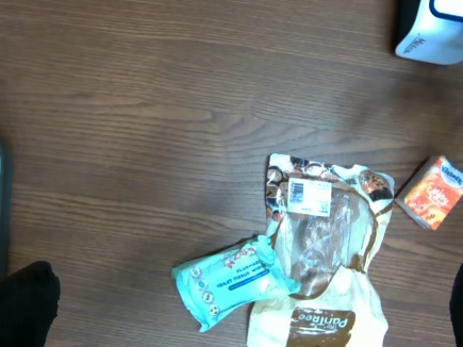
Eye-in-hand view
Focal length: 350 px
- I'd like the real length of the orange box, please. [cm] Leave out the unit.
= 8
